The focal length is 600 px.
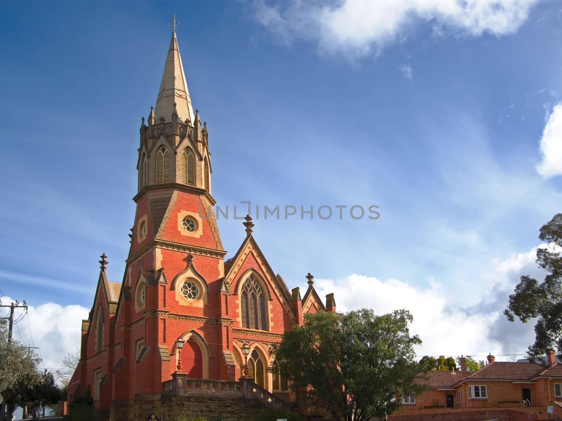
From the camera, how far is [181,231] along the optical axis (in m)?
41.8

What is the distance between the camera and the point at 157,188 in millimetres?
43227

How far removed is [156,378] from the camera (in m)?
36.2

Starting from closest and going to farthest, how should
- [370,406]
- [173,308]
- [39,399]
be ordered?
[370,406], [173,308], [39,399]

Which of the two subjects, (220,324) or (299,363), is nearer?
(299,363)

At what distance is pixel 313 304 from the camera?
46.8m

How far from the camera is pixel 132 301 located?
40.9m

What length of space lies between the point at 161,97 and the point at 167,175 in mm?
7603

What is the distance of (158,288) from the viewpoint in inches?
1503

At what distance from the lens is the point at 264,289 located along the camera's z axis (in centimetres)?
4420

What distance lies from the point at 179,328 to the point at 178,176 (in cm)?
1126

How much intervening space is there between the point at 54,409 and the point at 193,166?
4056 cm

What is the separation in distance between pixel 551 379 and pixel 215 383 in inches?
1092

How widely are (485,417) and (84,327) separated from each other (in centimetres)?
3198

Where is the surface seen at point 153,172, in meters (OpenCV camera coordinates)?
(-9.33, -2.77, 44.04)

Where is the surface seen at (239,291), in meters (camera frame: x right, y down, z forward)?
(-2.95, 5.79, 42.66)

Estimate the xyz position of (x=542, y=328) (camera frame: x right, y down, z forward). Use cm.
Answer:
(1549, 702, 3536)

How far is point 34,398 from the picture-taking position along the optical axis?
45.9 m

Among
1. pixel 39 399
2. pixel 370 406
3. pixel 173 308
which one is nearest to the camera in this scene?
pixel 370 406

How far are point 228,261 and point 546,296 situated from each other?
2159cm

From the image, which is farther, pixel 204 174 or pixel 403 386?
pixel 204 174

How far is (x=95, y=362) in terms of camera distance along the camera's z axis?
45.3 meters

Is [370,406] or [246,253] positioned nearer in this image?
[370,406]
